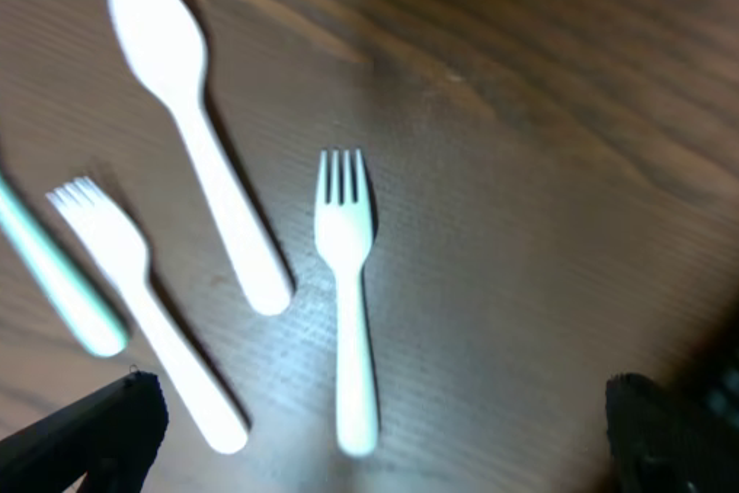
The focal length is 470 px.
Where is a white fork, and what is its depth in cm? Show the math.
Pixel: (106, 231)
Edge pixels: (72, 181), (244, 445)
Span in pixels = sqrt((244 - 72)^2 + (445 - 181)^2) = 315 px
Actual span ≈ 16.1 cm
Distance = focal length * actual span / span in pixels = 470 * 16.1 / 315 = 24.0 cm
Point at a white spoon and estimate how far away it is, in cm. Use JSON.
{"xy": [159, 34], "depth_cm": 19.9}
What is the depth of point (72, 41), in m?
0.209
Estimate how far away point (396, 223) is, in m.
0.222
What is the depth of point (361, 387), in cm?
24.2
